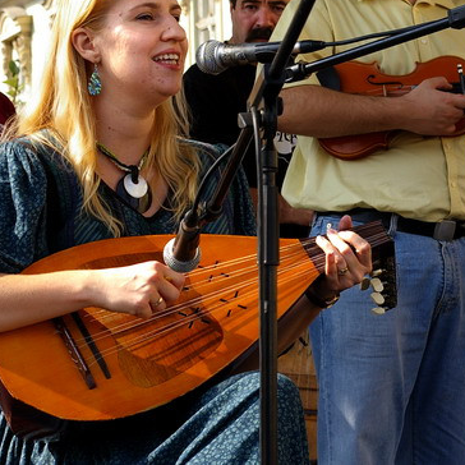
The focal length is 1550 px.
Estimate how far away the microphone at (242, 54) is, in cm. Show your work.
Opposite edges: (198, 47), (324, 47)
True span across the view: about 25.8 cm
Apparent span = 324 - 198 = 126 px
Depth = focal length * true span / apparent span = 1550 * 25.8 / 126 = 317.4 cm
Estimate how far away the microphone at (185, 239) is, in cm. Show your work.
Opposite edges: (198, 226), (171, 269)
True span across the view: about 10.2 cm
Apparent span = sqrt((198 - 171)^2 + (269 - 226)^2) = 51 px
Depth = focal length * true span / apparent span = 1550 * 10.2 / 51 = 310.0 cm
